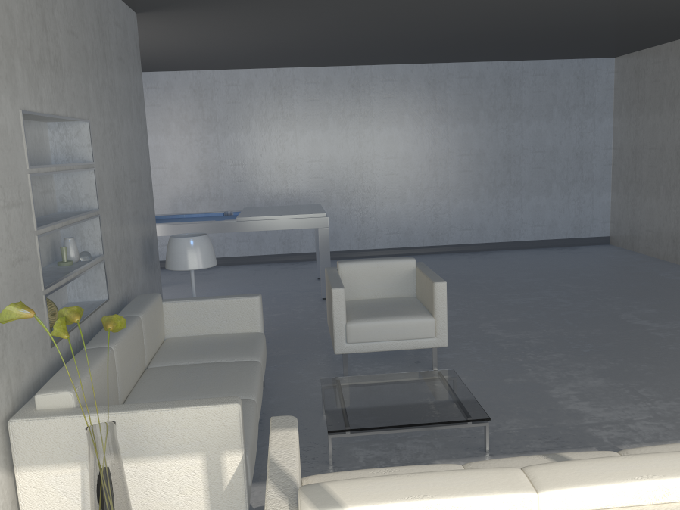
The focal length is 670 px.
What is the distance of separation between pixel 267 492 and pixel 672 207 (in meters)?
7.25

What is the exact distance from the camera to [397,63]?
8.55 meters

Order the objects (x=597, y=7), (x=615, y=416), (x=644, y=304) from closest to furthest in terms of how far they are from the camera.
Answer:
(x=615, y=416) < (x=597, y=7) < (x=644, y=304)

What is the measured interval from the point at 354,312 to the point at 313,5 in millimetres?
2268

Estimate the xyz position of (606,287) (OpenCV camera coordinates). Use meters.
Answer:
(2.64, 0.33, 6.59)

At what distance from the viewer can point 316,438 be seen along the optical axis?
136 inches

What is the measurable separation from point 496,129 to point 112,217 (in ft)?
20.2

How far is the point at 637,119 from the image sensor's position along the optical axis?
27.4 feet

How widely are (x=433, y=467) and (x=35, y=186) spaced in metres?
2.39

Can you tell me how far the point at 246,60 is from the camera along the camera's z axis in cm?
773

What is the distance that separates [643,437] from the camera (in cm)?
328

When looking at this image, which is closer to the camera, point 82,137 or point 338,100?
point 82,137

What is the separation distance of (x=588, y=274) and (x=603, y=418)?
13.3 feet

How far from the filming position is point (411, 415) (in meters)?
3.22

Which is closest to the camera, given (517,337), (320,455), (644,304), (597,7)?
(320,455)

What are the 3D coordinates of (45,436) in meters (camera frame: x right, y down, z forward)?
(-1.03, 0.63, 2.36)

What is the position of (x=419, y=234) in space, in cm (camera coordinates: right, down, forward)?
(108, -28, 904)

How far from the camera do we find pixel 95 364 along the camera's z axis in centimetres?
272

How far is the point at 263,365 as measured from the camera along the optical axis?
3697 millimetres

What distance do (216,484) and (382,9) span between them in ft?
12.9

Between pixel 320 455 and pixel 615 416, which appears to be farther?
pixel 615 416

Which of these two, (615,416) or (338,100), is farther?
(338,100)

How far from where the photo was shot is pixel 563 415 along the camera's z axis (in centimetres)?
360
